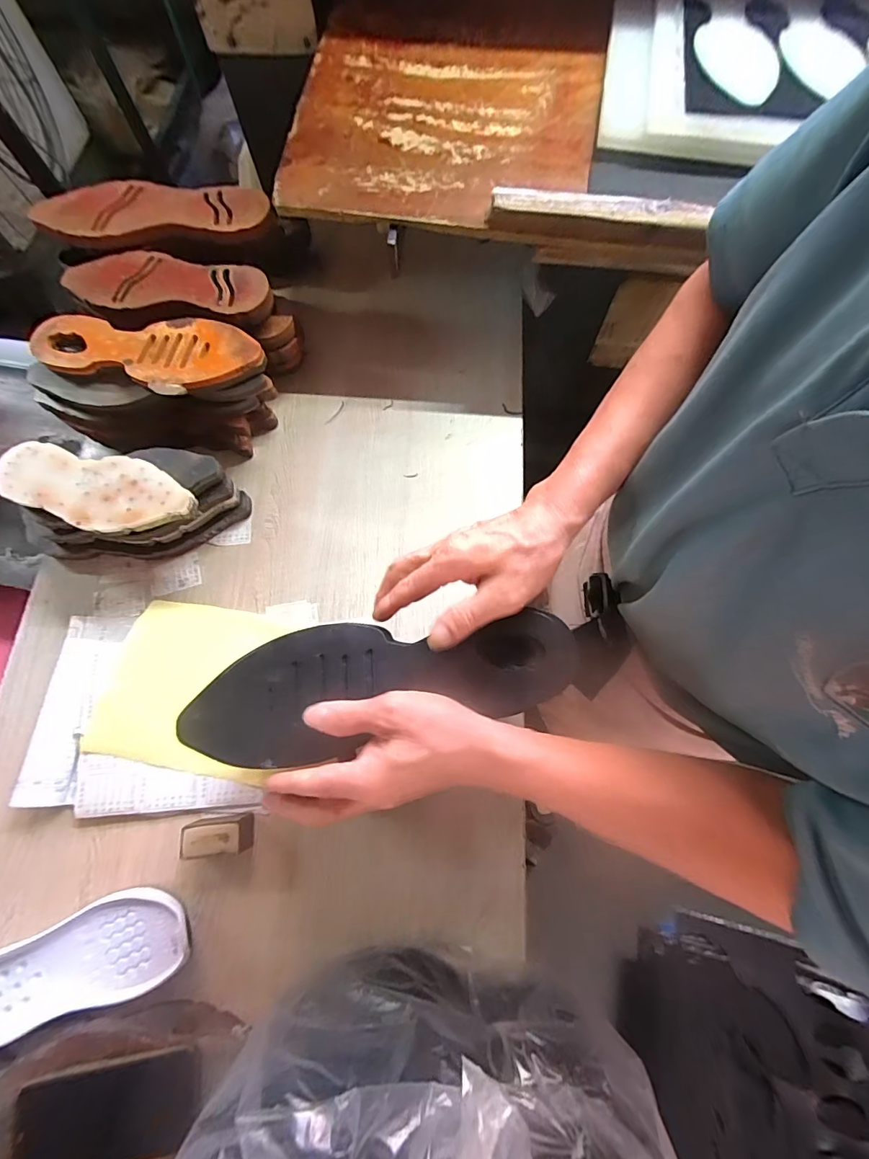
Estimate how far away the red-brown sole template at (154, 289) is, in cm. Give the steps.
Opposite edges: (63, 288), (272, 290)
True size ≈ 27.9 cm
Apparent size = √((272 - 63)² + (290 - 288)²) = 209 px
Focal length ≈ 450 px
Depth = focal length × true size / apparent size = 450 × 27.9 / 209 = 60.1 cm
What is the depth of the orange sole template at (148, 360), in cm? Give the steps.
Opposite edges: (30, 352), (266, 358)
True size ≈ 29.9 cm
Apparent size = √((266 - 30)² + (358 - 352)²) = 236 px
Depth = focal length × true size / apparent size = 450 × 29.9 / 236 = 57.0 cm
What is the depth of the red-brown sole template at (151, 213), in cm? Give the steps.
Opposite edges: (29, 219), (271, 205)
True size ≈ 33.8 cm
Apparent size = √((271 - 29)² + (219 - 205)²) = 242 px
Depth = focal length × true size / apparent size = 450 × 33.8 / 242 = 62.9 cm
